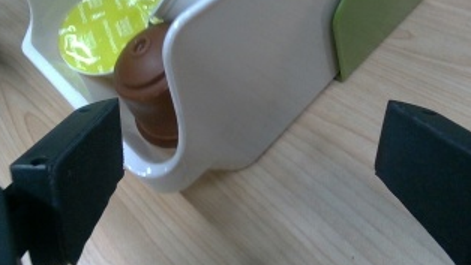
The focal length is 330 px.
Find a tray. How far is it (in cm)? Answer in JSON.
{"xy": [252, 65], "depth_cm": 11.9}
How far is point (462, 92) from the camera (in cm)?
19.2
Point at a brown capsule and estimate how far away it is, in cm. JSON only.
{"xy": [147, 81], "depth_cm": 11.6}
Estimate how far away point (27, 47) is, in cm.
17.5
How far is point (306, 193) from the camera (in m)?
0.17
